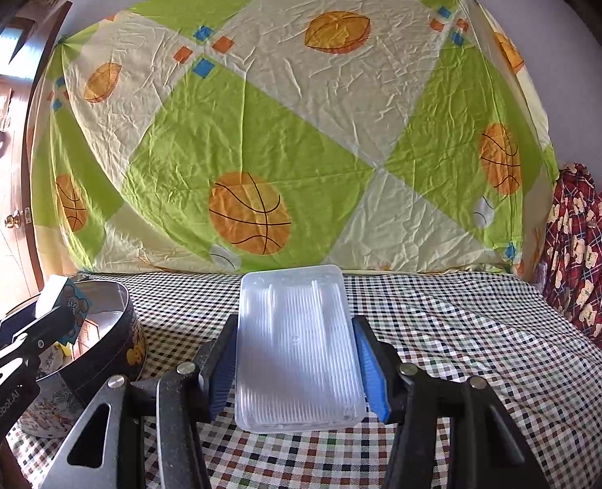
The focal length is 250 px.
**Who's farther from the camera here, the spot at x=217, y=378 or the spot at x=355, y=171?**
the spot at x=355, y=171

**Of the two, the spot at x=302, y=320 and the spot at x=373, y=165, which one is farther back?**
the spot at x=373, y=165

**Given the spot at x=253, y=446 and the spot at x=333, y=232, return the one closer to the camera.**
the spot at x=253, y=446

**Tell me the distance from the camera to the spot at x=132, y=261. Roughly is fine.**
492 millimetres

